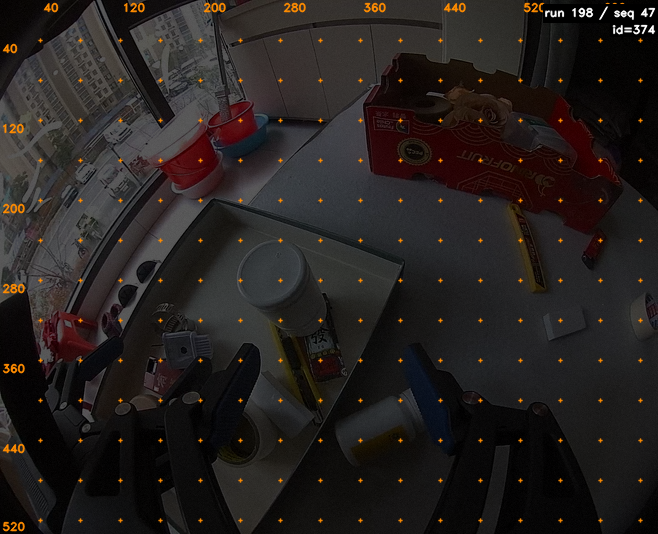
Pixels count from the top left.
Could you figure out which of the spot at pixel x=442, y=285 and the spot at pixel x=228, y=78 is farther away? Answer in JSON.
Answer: {"answer": "spot at pixel x=228, y=78"}
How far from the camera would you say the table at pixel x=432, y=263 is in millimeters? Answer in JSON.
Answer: {"answer_mm": 206}
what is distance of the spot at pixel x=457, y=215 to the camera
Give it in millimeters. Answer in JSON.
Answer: {"answer_mm": 224}
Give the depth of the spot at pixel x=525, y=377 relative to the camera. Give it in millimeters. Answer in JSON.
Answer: {"answer_mm": 147}
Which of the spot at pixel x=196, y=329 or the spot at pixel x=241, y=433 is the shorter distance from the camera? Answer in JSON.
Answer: {"answer": "spot at pixel x=241, y=433"}
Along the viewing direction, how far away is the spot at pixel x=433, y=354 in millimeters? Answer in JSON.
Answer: {"answer_mm": 173}
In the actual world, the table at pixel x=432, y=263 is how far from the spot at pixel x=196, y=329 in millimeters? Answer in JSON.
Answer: {"answer_mm": 219}
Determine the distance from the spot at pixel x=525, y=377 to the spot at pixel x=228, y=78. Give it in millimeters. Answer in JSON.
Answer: {"answer_mm": 1610}
